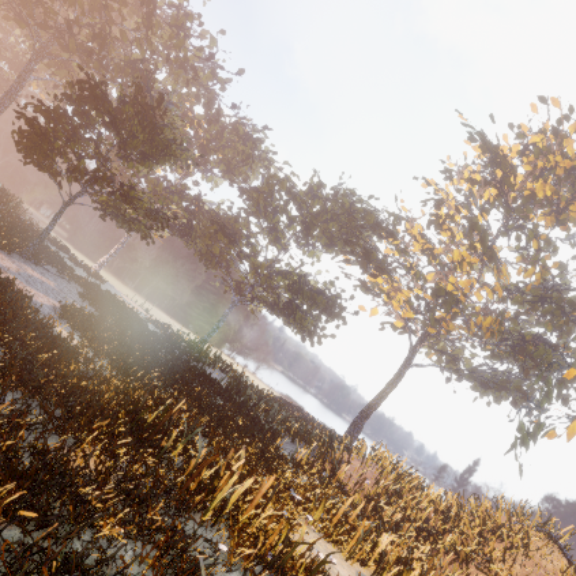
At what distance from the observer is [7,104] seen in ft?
98.4

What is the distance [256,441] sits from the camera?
14923 millimetres

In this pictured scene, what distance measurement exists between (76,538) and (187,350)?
815 inches

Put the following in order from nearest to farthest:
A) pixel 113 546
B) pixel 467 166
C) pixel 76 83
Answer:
pixel 113 546 → pixel 76 83 → pixel 467 166

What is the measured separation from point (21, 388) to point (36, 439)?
214 cm

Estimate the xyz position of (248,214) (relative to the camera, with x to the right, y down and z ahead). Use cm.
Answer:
(-373, -650, 4141)

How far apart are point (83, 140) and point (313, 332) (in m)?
25.4

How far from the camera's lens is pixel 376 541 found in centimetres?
1160

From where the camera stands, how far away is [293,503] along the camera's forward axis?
442 inches

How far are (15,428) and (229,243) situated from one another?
2773cm

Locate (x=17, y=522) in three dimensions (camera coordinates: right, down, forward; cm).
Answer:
(-277, 241, 411)

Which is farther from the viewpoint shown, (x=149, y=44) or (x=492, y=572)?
(x=149, y=44)

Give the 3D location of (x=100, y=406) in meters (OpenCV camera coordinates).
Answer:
(-3.60, 2.30, 8.00)

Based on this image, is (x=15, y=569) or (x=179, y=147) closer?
(x=15, y=569)

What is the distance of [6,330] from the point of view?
870cm

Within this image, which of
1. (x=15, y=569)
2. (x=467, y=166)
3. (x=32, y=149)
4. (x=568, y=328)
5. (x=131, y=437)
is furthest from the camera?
(x=467, y=166)

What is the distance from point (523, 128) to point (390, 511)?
32.7 meters

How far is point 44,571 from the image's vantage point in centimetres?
359

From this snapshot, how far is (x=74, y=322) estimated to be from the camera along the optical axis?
1342 centimetres

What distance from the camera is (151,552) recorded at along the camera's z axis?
215 inches

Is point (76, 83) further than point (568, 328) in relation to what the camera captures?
No

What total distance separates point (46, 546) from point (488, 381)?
133ft

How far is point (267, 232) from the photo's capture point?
37.3m
